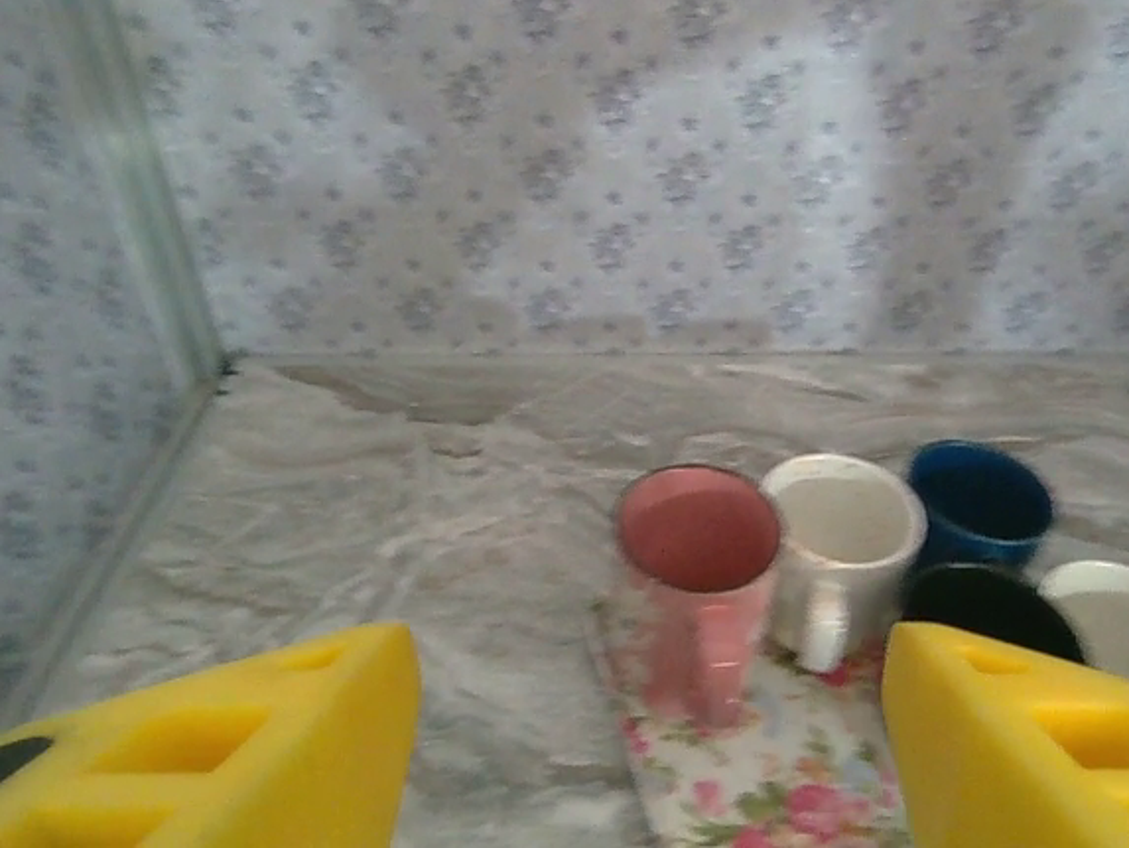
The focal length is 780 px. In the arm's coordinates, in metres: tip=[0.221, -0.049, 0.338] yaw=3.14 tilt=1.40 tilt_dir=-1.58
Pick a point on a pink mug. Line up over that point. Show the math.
Pink mug: pixel (698, 527)
Where the gripper would land: below the image
Offset right in the image ≈ 0.040 m
Offset up in the image ≈ 0.249 m
Image right, in the arm's axes = (cos(yaw), sin(yaw)) = (cos(3.14), sin(3.14)) = (-1.000, 0.002)
Image up, in the arm's axes = (-sin(yaw), cos(yaw)) = (-0.002, -1.000)
Move = offset right · image right + offset up · image up = 0.040 · (-1.000, 0.002) + 0.249 · (-0.002, -1.000) = (-0.040, -0.249) m
Goal = tip + move = (0.221, -0.049) + (-0.040, -0.249) = (0.181, -0.298) m
Distance to move = √((-0.040)² + (-0.249)²) = 0.252 m
Already lined up (within 0.02 m)? 0.252 ≥ 0.02, so no
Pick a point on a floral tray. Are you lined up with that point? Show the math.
Floral tray: pixel (798, 777)
Where the gripper would land: below the image
Offset right in the image ≈ 0.097 m
Offset up in the image ≈ 0.155 m
Image right, in the arm's axes = (cos(yaw), sin(yaw)) = (cos(3.14), sin(3.14)) = (-1.000, 0.002)
Image up, in the arm's axes = (-sin(yaw), cos(yaw)) = (-0.002, -1.000)
Move = offset right · image right + offset up · image up = 0.097 · (-1.000, 0.002) + 0.155 · (-0.002, -1.000) = (-0.097, -0.155) m
Goal = tip + move = (0.221, -0.049) + (-0.097, -0.155) = (0.124, -0.204) m
Distance to move = √((-0.097)² + (-0.155)²) = 0.183 m
Lined up (within 0.02 m)? 0.183 ≥ 0.02, so no
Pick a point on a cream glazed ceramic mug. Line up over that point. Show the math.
Cream glazed ceramic mug: pixel (856, 523)
Where the gripper would land: below the image
Offset right in the image ≈ 0.142 m
Offset up in the image ≈ 0.282 m
Image right, in the arm's axes = (cos(yaw), sin(yaw)) = (cos(3.14), sin(3.14)) = (-1.000, 0.002)
Image up, in the arm's axes = (-sin(yaw), cos(yaw)) = (-0.002, -1.000)
Move = offset right · image right + offset up · image up = 0.142 · (-1.000, 0.002) + 0.282 · (-0.002, -1.000) = (-0.143, -0.282) m
Goal = tip + move = (0.221, -0.049) + (-0.143, -0.282) = (0.078, -0.331) m
Distance to move = √((-0.143)² + (-0.282)²) = 0.316 m
Already lined up (within 0.02 m)? 0.316 ≥ 0.02, so no
